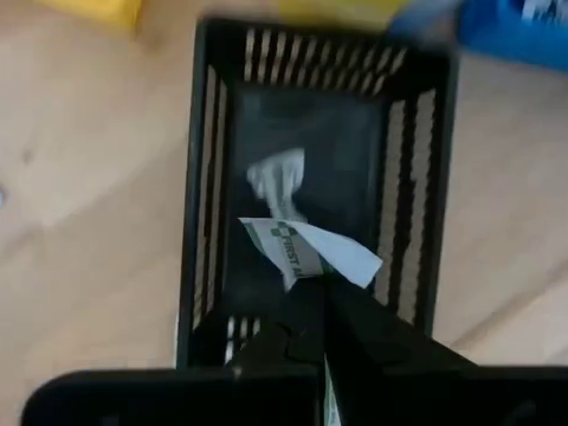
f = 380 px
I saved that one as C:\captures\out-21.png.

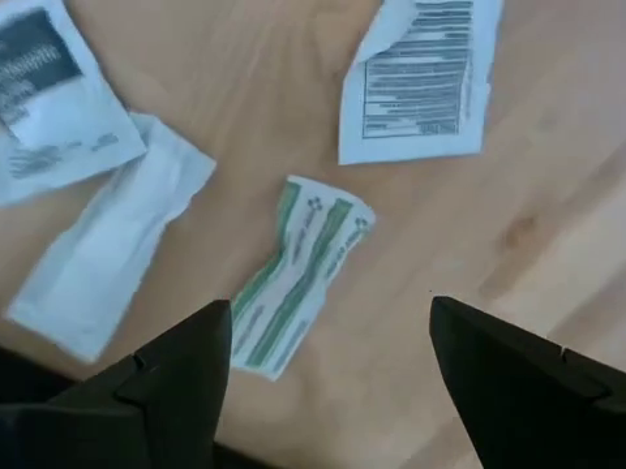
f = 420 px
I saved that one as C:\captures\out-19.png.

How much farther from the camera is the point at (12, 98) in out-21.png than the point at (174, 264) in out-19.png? 4.0 cm
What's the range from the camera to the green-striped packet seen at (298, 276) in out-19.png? 15.9 cm
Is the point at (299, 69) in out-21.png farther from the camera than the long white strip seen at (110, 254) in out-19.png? yes
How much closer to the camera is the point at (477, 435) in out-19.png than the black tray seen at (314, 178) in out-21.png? 12.5 cm
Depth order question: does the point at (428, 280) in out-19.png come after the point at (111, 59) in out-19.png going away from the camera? yes
